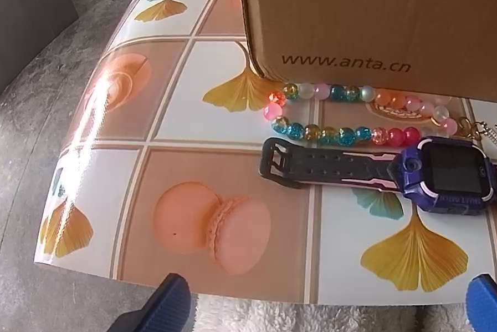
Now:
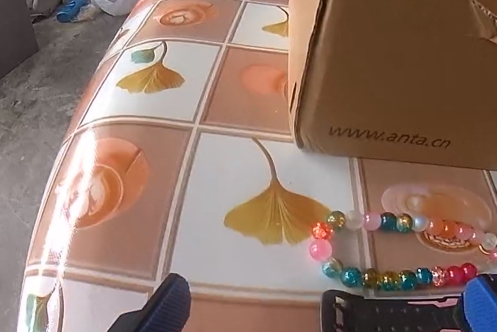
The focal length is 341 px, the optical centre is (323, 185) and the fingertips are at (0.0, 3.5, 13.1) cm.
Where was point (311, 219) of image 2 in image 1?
[270, 92]
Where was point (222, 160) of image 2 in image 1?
[208, 58]
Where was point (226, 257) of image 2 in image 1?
[198, 121]
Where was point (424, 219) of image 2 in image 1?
[371, 90]
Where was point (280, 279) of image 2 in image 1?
[238, 135]
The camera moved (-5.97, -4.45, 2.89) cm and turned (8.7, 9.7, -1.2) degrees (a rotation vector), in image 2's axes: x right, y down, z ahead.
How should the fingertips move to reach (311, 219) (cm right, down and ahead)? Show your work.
Match in image 1: (270, 92)
Lens distortion: small
Without the rotation = (270, 92) rotated by (-8.7, -9.7, 1.2) degrees = (213, 142)
Parallax in x = 213 - 311 = -98 px
Pixels from centre = 213 - 323 = -110 px
Depth = (focal length * move right - pixels from centre * move ahead) / parallax = (341 * (-5.97) - (-110) * 2.89) / (-98) = (-2035.77 - (-317.9)) / (-98) = -1717.87 / (-98) = 17.5 cm
Right of the camera = (x - centre x) * depth / focal length = (311 - 323) * 17.5 / 341 = -0.6 cm
Down from the camera = (y - centre y) * depth / focal length = (219 - 185) * 17.5 / 341 = 1.7 cm
From the fingertips = (right, down, depth) - fingertips = (-0.6, 1.7, 17.5) - (0.0, 3.5, 13.1) = (-0.6, -1.8, 4.4) cm
If I closed now, would that point be between the fingertips? no
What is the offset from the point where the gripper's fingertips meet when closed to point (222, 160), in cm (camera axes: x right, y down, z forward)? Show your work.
Match in image 1: (208, 58)
Lens distortion: too large to triangulate
Depth ≈ 18.4 cm
Right of the camera ≈ -5.6 cm
Down from the camera ≈ -1.4 cm
From the fingertips = (right, down, depth) - fingertips = (-5.6, -1.4, 18.4) - (0.0, 3.5, 13.1) = (-5.6, -4.9, 5.3) cm
If I closed now, would that point be between the fingertips? no
